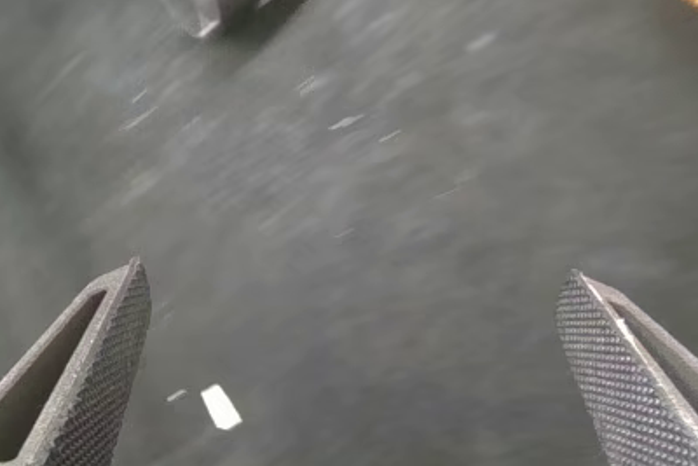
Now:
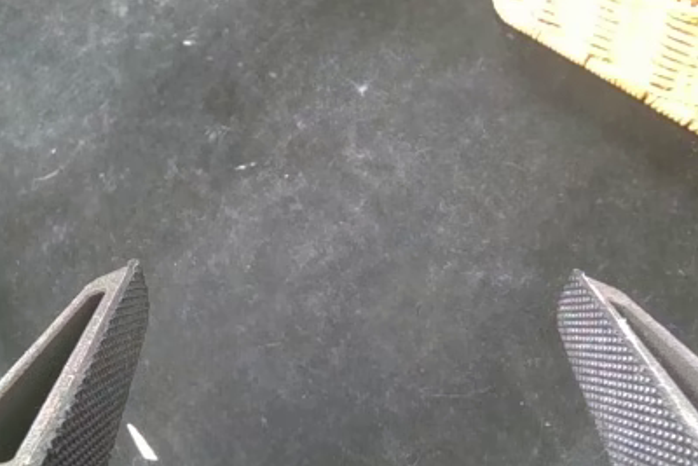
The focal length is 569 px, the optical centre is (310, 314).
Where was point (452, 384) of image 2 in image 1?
[559, 379]
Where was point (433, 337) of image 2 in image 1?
[541, 326]
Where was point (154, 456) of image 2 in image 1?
[230, 425]
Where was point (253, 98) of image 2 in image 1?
[356, 49]
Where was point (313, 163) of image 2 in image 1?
[418, 124]
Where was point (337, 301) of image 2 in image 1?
[436, 277]
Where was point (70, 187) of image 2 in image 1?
[156, 136]
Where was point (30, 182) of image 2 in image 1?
[115, 128]
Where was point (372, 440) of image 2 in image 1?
[465, 430]
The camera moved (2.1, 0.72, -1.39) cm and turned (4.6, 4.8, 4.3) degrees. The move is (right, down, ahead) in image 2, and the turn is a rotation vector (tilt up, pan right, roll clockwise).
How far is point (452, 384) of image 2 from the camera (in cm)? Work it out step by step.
In image 1: (559, 379)
Lens distortion: small
With the camera's turn undone = (559, 379) rotated by (-4.6, -4.8, -4.3) degrees = (512, 406)
Parallax in x = 512 - 452 = 60 px
Pixels from centre = 512 - 310 = 202 px
Depth = (focal length * move right - pixels from centre * move ahead) / parallax = (569 * 2.1 - 202 * (-1.39)) / 60 = (1194.9 - (-280.78)) / 60 = 1475.68 / 60 = 24.6 cm
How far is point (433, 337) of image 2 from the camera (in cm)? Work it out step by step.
In image 1: (541, 326)
Lens distortion: small
With the camera's turn undone = (541, 326) rotated by (-4.6, -4.8, -4.3) degrees = (490, 356)
Parallax in x = 490 - 433 = 57 px
Pixels from centre = 490 - 310 = 180 px
Depth = (focal length * move right - pixels from centre * move ahead) / parallax = (569 * 2.1 - 180 * (-1.39)) / 57 = (1194.9 - (-250.2)) / 57 = 1445.1 / 57 = 25.4 cm
